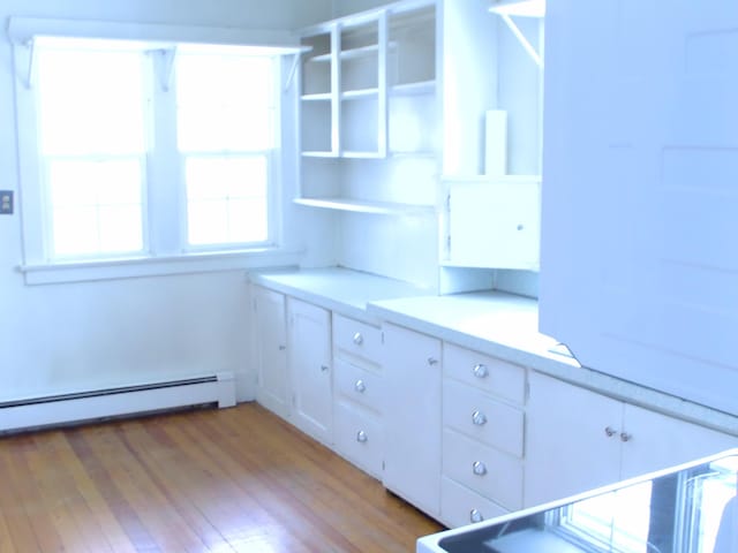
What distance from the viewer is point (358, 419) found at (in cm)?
413

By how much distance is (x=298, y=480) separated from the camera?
13.2 feet

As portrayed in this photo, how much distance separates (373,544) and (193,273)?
226cm

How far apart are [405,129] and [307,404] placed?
1533 millimetres

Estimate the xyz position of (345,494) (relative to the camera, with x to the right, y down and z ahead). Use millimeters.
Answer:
(-104, 962, 3859)

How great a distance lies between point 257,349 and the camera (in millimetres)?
5227

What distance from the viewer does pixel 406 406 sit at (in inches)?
143

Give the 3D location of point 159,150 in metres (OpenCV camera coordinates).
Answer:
(-1.18, -0.71, 4.93)

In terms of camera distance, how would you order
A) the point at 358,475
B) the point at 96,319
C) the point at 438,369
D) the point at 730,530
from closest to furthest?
the point at 730,530 < the point at 438,369 < the point at 358,475 < the point at 96,319

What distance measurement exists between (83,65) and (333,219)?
5.58 feet

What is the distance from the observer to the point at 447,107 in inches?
150

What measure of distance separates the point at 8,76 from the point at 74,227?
851 mm

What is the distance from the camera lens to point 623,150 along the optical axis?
2.04ft

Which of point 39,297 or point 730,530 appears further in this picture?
point 39,297

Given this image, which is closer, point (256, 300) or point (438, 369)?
point (438, 369)

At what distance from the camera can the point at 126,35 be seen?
472cm

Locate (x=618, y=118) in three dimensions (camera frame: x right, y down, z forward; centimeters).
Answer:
(18, -11, 62)

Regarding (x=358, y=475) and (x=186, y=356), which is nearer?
(x=358, y=475)

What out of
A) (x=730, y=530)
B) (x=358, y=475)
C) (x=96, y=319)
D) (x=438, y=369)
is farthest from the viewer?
(x=96, y=319)

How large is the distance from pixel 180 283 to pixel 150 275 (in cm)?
18

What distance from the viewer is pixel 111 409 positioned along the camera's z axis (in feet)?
16.1

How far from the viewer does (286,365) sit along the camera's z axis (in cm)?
483

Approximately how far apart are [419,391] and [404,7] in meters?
1.81
